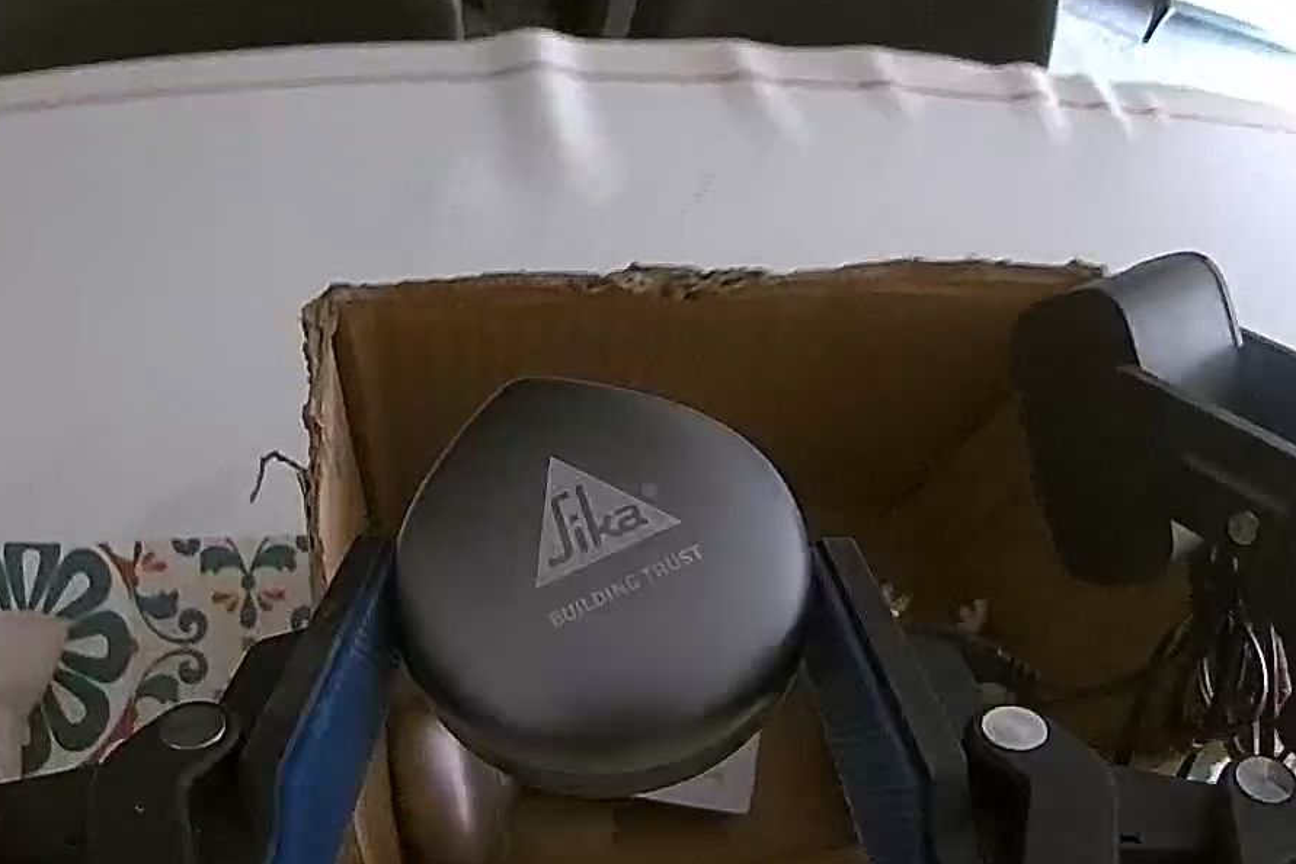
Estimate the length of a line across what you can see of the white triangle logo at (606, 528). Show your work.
Actual size ≈ 1.4 cm
Edge pixels: (541, 522), (657, 534)
Size in pixels = √((657 - 541)² + (534 - 522)²) = 117 px
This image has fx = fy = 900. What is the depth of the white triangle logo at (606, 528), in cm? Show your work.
Distance = focal length × actual size / size in pixels = 900 × 1.4 / 117 = 10.8 cm
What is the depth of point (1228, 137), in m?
0.602
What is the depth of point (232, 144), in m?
0.433
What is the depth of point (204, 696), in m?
0.277
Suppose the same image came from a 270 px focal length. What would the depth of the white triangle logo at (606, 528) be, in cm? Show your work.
Distance = focal length × actual size / size in pixels = 270 × 1.4 / 117 = 3.2 cm
